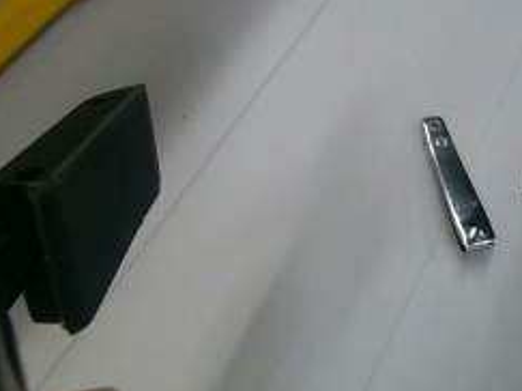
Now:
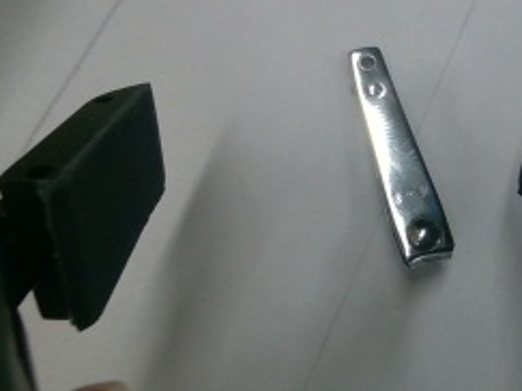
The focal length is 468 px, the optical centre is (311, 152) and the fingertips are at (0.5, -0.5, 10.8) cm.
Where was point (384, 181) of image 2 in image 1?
[447, 198]
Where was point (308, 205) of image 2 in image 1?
[393, 212]
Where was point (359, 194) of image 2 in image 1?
[429, 209]
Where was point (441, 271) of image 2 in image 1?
[487, 259]
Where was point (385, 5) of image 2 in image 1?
[446, 91]
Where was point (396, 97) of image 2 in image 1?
[453, 147]
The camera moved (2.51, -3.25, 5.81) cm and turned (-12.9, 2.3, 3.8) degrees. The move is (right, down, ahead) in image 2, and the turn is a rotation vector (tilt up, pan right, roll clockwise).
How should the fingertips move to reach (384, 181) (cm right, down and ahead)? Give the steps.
Same point in image 1: (447, 198)
Lens distortion: small
Without the rotation = (447, 198) rotated by (12.9, -2.3, -3.8) degrees = (427, 84)
Parallax in y = 84 - 181 = -97 px
Pixels from centre = 84 - 152 = -68 px
Depth = (focal length · move down - pixels from centre · move ahead) / parallax = (468 · (-3.25) - (-68) · 5.81) / (-97) = (-1521 - (-395.08)) / (-97) = -1125.92 / (-97) = 11.6 cm
Right of the camera = (x - centre x) · depth / focal length = (384 - 311) · 11.6 / 468 = 1.8 cm
Down from the camera = (y - centre y) · depth / focal length = (181 - 152) · 11.6 / 468 = 0.7 cm
From the fingertips = (right, down, depth) - fingertips = (1.8, 0.7, 11.6) - (0.5, -0.5, 10.8) = (1.3, 1.2, 0.8) cm
Would the fingertips close on that exact spot? maybe
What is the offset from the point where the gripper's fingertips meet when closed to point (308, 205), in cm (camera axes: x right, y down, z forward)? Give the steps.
Same point in image 1: (393, 212)
Lens distortion: small
Without the rotation = (393, 212) rotated by (12.9, -2.3, -3.8) degrees = (374, 101)
Parallax in y = 101 - 205 = -104 px
Pixels from centre = 101 - 152 = -51 px
Depth = (focal length · move down - pixels from centre · move ahead) / parallax = (468 · (-3.25) - (-51) · 5.81) / (-104) = (-1521 - (-296.31)) / (-104) = -1224.69 / (-104) = 11.8 cm
Right of the camera = (x - centre x) · depth / focal length = (308 - 311) · 11.8 / 468 = -0.1 cm
Down from the camera = (y - centre y) · depth / focal length = (205 - 152) · 11.8 / 468 = 1.3 cm
From the fingertips = (right, down, depth) - fingertips = (-0.1, 1.3, 11.8) - (0.5, -0.5, 10.8) = (-0.6, 1.8, 1.0) cm
Would the fingertips close on that exact spot? no
